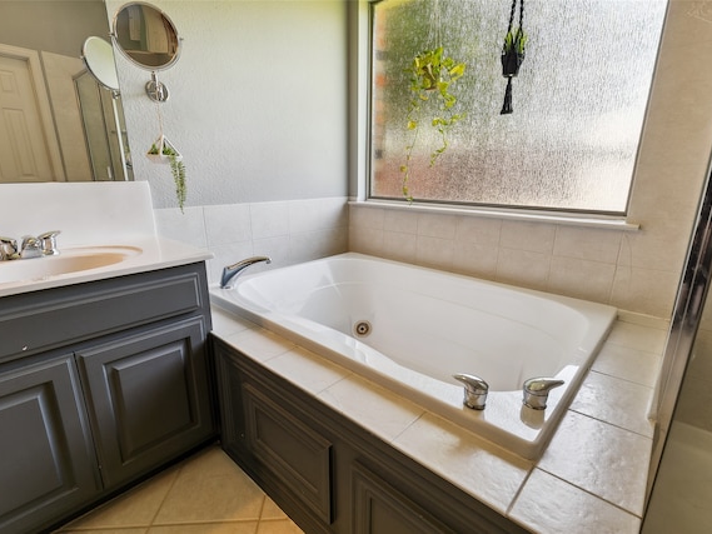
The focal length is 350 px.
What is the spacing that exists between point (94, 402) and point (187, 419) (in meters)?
0.34

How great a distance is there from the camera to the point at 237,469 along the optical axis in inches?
54.9

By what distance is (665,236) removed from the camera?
1.32 metres

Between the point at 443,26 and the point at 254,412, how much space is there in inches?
82.2

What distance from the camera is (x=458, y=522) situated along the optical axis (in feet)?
2.31

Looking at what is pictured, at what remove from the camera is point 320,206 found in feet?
7.31

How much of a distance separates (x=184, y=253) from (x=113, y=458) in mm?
701

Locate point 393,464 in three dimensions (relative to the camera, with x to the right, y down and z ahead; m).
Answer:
(0.09, 0.45, 0.80)

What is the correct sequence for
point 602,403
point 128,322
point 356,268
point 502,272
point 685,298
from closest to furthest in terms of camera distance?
point 685,298 → point 602,403 → point 128,322 → point 502,272 → point 356,268

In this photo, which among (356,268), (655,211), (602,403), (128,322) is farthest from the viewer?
(356,268)

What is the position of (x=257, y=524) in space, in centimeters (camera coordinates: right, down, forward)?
(-33, 85, 117)

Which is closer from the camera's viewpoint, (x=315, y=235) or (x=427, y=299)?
(x=427, y=299)

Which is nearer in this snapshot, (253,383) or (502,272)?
(253,383)

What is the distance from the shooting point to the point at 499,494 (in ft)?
2.21

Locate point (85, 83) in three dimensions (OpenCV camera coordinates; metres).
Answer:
(-1.01, -0.69, 1.34)

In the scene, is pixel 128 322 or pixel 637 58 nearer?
pixel 128 322

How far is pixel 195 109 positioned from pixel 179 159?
0.25 meters

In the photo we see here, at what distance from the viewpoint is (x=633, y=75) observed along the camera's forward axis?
1.38 metres

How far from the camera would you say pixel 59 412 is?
3.37ft

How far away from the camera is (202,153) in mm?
1662

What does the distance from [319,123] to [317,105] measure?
96 millimetres

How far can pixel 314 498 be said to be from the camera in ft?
3.47

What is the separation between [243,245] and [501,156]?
142cm
